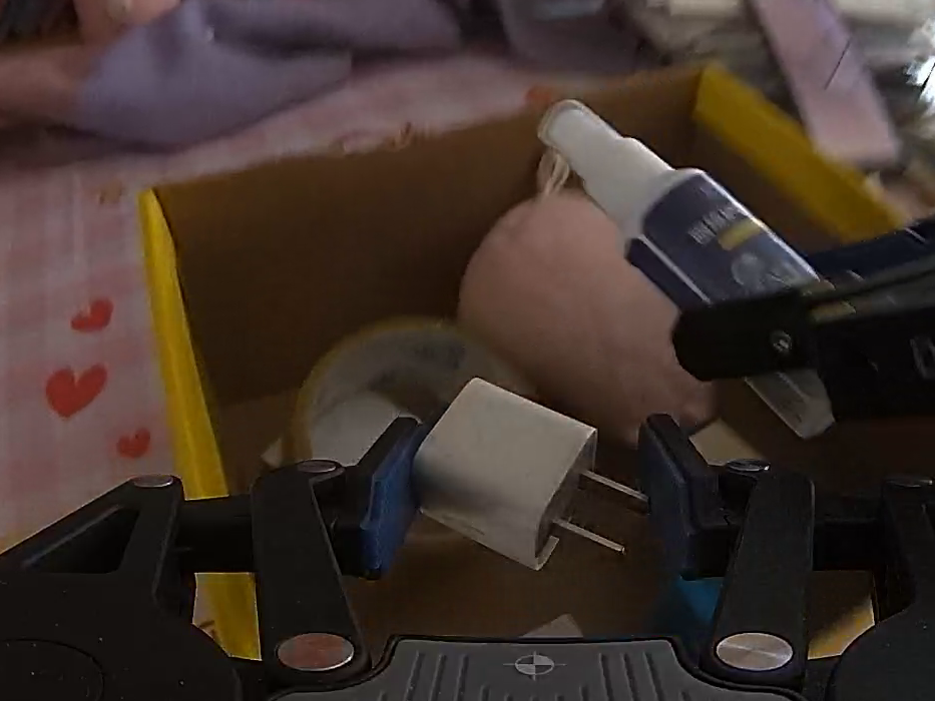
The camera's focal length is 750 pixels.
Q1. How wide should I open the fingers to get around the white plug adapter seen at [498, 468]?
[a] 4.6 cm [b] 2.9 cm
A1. b

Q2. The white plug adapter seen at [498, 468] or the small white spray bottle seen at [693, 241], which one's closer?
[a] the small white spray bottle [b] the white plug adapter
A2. b

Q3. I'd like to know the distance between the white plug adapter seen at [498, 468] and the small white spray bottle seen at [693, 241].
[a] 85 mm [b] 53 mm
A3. a

